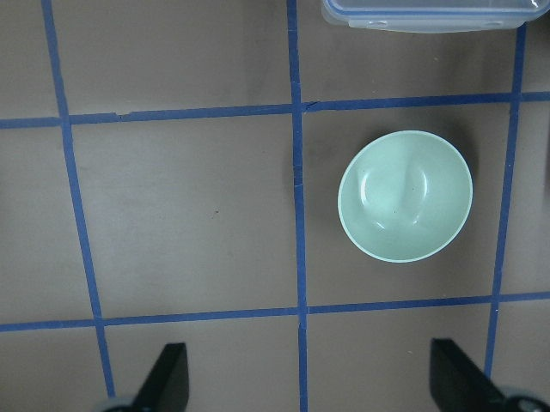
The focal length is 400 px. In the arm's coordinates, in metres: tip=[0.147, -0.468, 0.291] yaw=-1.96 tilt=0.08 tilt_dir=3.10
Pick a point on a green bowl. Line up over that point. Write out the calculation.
Green bowl: pixel (406, 193)
Spot straight below the gripper: (280, 208)
Error right in the image ≈ 0.141 m
Error up in the image ≈ 0.015 m
Image right, in the arm's axes = (cos(yaw), sin(yaw)) = (cos(-1.96), sin(-1.96)) = (-0.379, -0.925)
Image up, in the arm's axes = (-sin(yaw), cos(yaw)) = (0.925, -0.379)
Move = error right × image right + error up × image up = 0.141 × (-0.379, -0.925) + 0.015 × (0.925, -0.379) = (-0.040, -0.136) m
New position = tip + move = (0.147, -0.468) + (-0.040, -0.136) = (0.107, -0.604) m
Distance to move = √((-0.040)² + (-0.136)²) = 0.142 m
Lined up before moving (within 0.02 m)? 0.142 ≥ 0.02, so no
